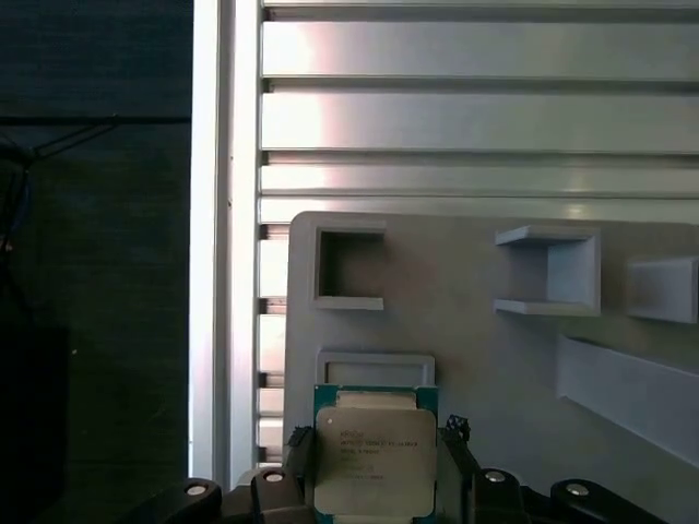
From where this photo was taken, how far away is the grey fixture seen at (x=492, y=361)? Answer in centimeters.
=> 22.4 centimeters
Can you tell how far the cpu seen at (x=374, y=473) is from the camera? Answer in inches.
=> 6.0 inches
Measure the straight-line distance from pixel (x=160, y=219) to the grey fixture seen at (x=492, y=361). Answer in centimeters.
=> 102.3 centimeters
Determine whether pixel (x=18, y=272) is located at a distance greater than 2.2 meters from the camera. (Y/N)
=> N
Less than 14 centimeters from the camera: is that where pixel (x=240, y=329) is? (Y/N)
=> N
